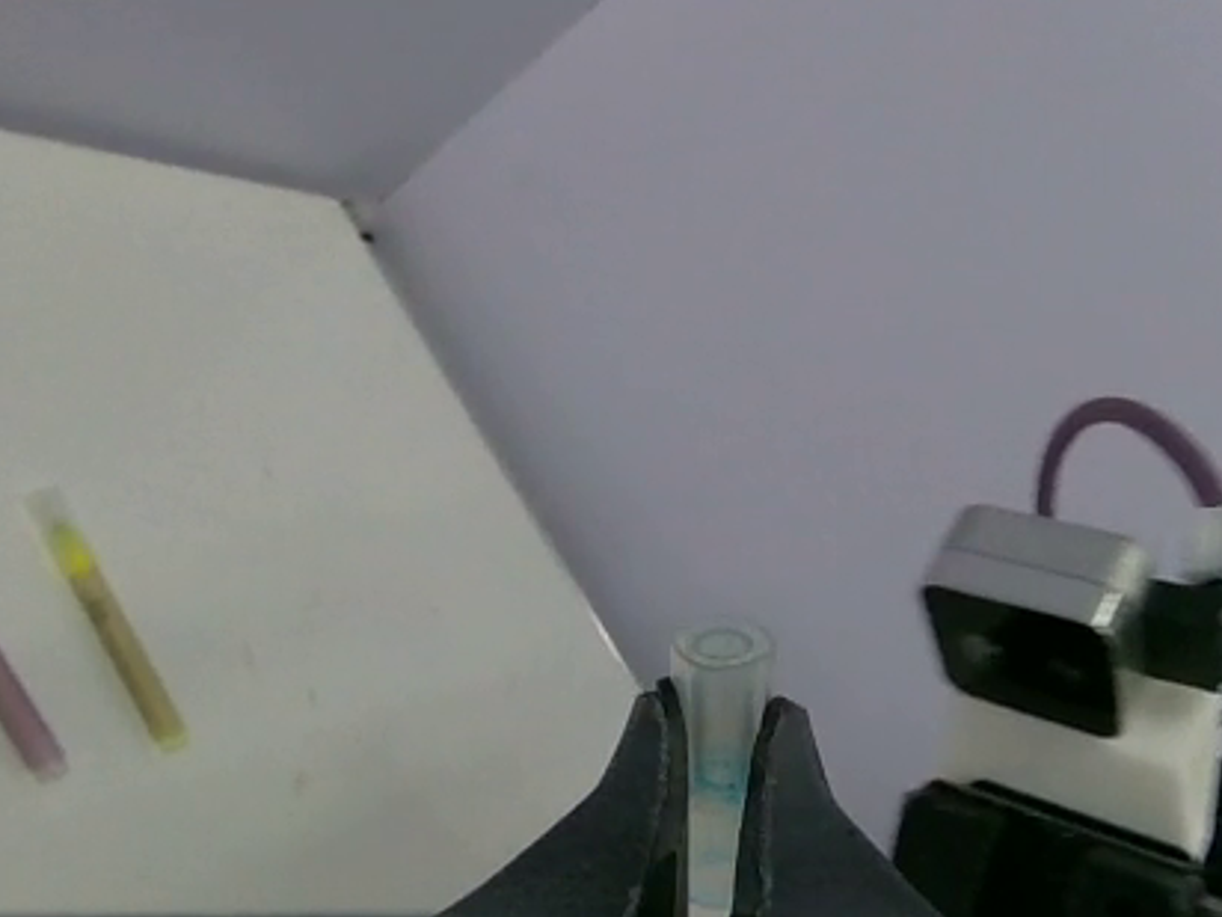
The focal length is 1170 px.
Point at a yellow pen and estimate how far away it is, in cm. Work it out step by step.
Pixel: (66, 541)
Edges: (41, 496), (178, 746)
Span in the image = sqrt((178 - 41)**2 + (746 - 496)**2) = 285 px
Real span ~ 12.2 cm
Depth = focal length * real span / span in the image = 1170 * 12.2 / 285 = 50.1 cm
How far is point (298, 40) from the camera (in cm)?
65.4
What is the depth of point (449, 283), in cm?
86.3
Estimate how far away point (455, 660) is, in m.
0.66
